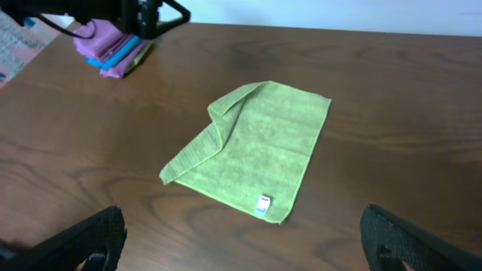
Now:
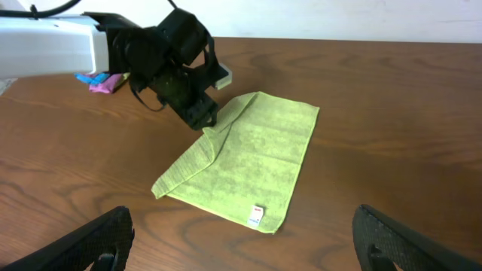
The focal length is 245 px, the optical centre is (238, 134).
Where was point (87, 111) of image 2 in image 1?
[97, 95]
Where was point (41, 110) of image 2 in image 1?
[53, 93]
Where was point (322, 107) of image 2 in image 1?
[334, 99]
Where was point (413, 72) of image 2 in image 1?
[431, 66]
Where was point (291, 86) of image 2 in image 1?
[303, 77]
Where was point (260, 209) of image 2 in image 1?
[267, 199]
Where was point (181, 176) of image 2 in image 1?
[189, 163]
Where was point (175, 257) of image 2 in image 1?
[181, 242]
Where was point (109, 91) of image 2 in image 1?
[120, 76]
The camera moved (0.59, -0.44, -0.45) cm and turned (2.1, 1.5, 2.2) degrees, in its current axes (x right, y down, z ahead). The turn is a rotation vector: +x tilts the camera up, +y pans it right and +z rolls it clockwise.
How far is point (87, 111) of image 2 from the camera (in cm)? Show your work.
Match in image 1: (97, 95)
Lens distortion: small
With the camera's turn undone = (97, 95) rotated by (-2.1, -1.5, -2.2) degrees = (88, 109)
Disparity in y = 109 - 111 = -2 px, too small to triangulate
Depth by eye ~ 68.1 cm
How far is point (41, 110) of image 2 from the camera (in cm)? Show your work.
Match in image 1: (53, 93)
Lens distortion: small
With the camera's turn undone = (53, 93) rotated by (-2.1, -1.5, -2.2) degrees = (42, 109)
Disparity in x = 42 - 41 = 1 px, too small to triangulate
Depth by eye ~ 72.0 cm
